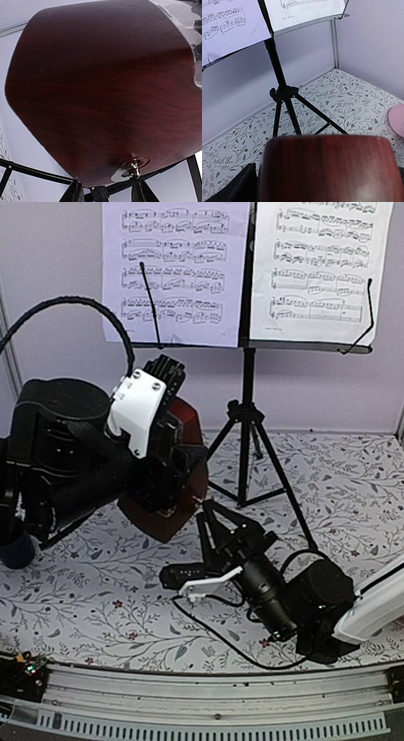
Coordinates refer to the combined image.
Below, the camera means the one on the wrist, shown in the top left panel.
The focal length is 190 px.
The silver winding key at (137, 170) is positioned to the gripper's right.
